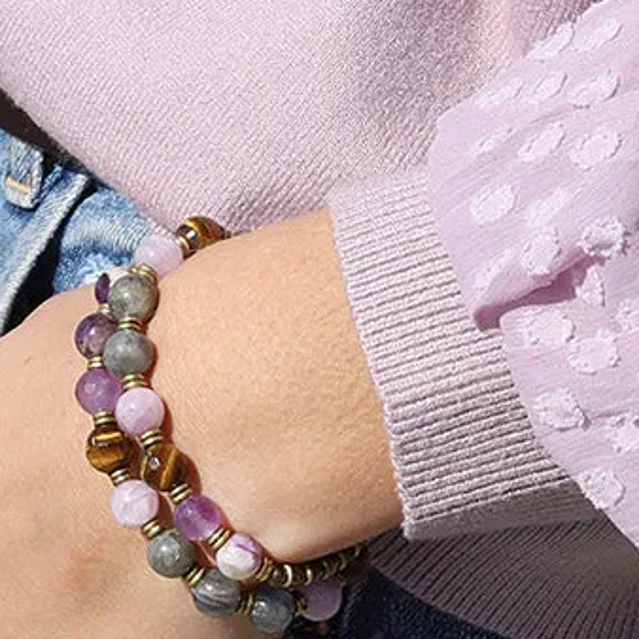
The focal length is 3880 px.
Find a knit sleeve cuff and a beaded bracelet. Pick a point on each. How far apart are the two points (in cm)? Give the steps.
Knit sleeve cuff: at (439, 371), depth ~ 68.8 cm
Beaded bracelet: at (167, 466), depth ~ 70.3 cm
Difference in the image plane ~ 5.1 cm
Depth difference = 70.3 - 68.8 = 1.5 cm
Total distance = sqrt(difference in the image plane**2 + depth difference**2) = sqrt(5.1**2 + 1.5**2) = 5.3 cm
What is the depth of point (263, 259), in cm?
70.7
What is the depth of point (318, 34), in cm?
72.7
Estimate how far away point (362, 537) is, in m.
0.701
